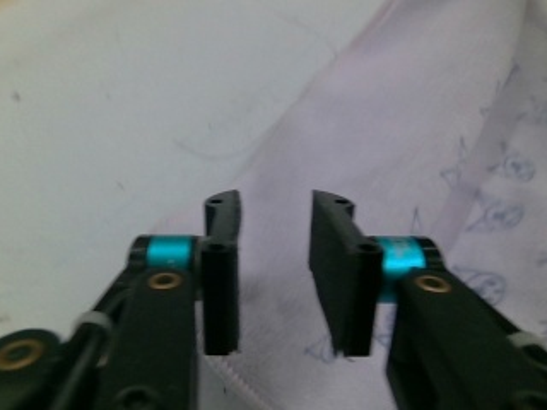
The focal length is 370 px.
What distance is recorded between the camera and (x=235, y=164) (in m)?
0.212

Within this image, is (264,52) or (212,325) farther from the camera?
(264,52)

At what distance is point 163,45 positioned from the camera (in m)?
0.259

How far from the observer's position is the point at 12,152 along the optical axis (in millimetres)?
198

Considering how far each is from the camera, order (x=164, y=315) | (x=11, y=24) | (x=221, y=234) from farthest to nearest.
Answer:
(x=11, y=24)
(x=221, y=234)
(x=164, y=315)

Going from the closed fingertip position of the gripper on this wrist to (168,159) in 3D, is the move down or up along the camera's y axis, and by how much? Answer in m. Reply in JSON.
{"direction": "up", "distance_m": 0.032}

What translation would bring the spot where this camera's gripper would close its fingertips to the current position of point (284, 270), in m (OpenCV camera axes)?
(0.005, 0.025, 0.067)

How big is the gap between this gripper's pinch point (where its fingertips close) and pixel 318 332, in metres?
0.079

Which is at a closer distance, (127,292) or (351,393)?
(127,292)

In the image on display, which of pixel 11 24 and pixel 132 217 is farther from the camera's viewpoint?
pixel 11 24

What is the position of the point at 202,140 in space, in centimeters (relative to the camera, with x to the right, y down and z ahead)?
(-4.3, -3.8, 21.8)

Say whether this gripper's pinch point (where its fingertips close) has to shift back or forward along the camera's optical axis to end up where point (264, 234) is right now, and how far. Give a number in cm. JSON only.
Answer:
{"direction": "forward", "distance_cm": 7.4}

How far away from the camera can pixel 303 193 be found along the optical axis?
7.83 inches

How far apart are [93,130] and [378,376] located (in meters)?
0.200

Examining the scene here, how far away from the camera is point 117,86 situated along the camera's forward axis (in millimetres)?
232

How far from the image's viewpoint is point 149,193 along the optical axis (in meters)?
0.195

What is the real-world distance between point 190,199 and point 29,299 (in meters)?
0.090

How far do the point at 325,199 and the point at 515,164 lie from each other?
178 mm

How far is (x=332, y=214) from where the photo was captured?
9.7 centimetres

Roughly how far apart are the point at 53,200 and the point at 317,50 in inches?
8.37

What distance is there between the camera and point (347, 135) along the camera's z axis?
222mm

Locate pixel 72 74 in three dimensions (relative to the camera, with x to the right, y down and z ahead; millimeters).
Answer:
(-134, -87, 233)

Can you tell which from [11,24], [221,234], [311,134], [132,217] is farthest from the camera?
[11,24]

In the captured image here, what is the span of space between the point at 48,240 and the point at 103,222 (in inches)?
1.09

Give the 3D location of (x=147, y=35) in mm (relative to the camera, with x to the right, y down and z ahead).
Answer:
(-93, -125, 263)

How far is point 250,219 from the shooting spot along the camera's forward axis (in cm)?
19.1

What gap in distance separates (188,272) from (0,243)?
0.154 metres
